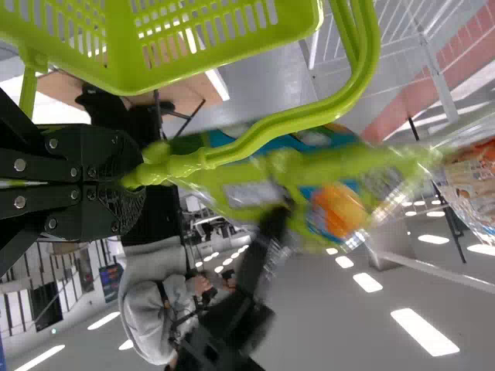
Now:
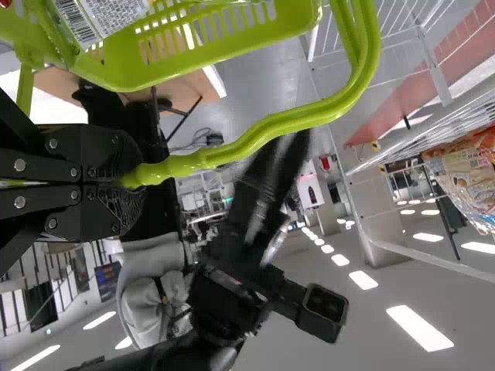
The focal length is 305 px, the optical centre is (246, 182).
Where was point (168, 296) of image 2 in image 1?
[170, 300]
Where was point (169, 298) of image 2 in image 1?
[172, 302]
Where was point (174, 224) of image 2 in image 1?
[175, 229]
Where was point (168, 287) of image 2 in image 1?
[171, 291]
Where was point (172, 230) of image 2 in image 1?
[174, 234]
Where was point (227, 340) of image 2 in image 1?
moved
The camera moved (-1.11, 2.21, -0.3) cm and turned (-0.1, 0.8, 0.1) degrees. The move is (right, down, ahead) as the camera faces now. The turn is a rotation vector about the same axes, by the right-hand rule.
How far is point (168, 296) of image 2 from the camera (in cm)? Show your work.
Match in image 1: (170, 300)
Lens distortion: small
Without the rotation = (170, 300) rotated by (0.1, -0.8, -0.1) degrees = (166, 300)
Disparity in y = 300 - 296 = 4 px, too small to triangulate
Estimated depth ~ 137.7 cm
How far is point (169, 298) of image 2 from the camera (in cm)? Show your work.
Match in image 1: (172, 302)
Lens distortion: small
Without the rotation = (172, 302) rotated by (0.1, -0.8, -0.1) degrees = (168, 302)
Disparity in y = 302 - 298 = 4 px, too small to triangulate
Estimated depth ~ 138.1 cm
